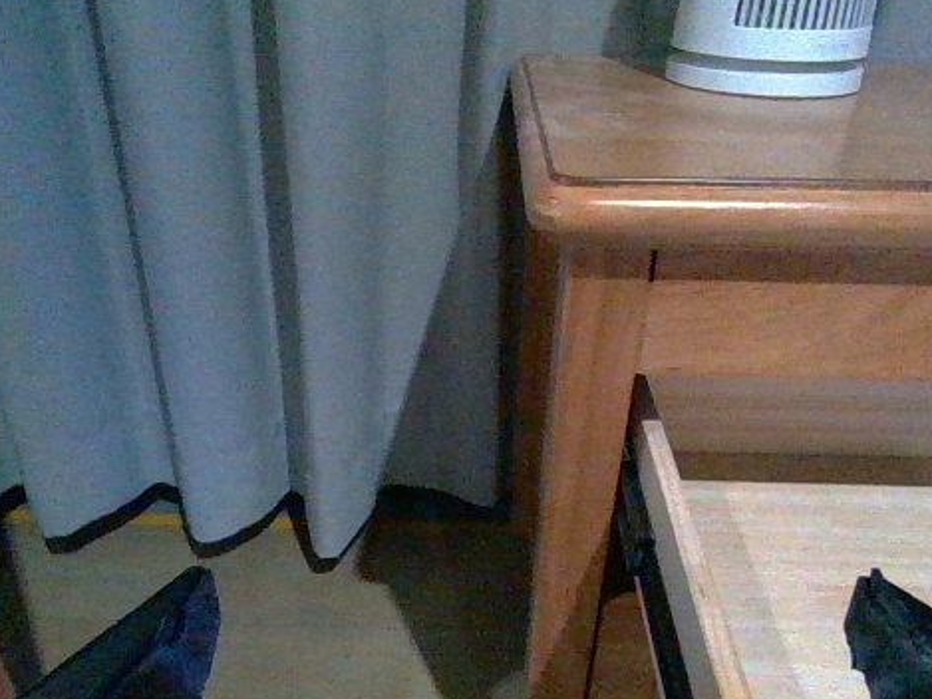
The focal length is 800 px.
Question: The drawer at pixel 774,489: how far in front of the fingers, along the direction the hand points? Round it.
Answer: About 25 centimeters

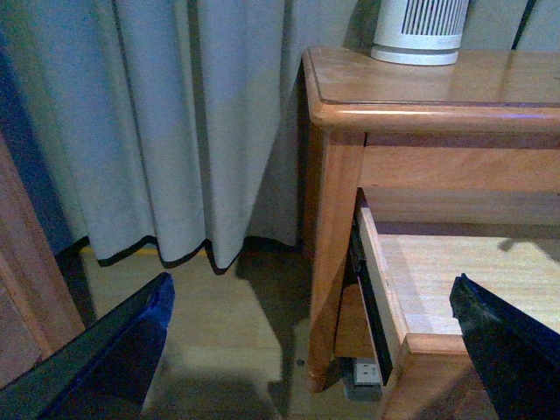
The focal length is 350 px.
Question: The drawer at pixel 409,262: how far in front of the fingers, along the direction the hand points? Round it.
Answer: About 21 centimeters

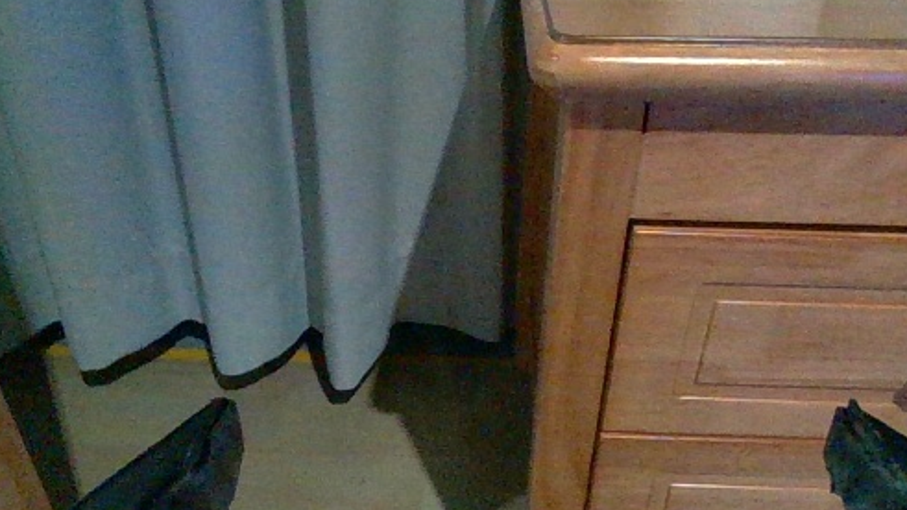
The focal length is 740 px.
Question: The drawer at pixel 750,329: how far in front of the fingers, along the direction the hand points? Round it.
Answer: About 25 centimeters

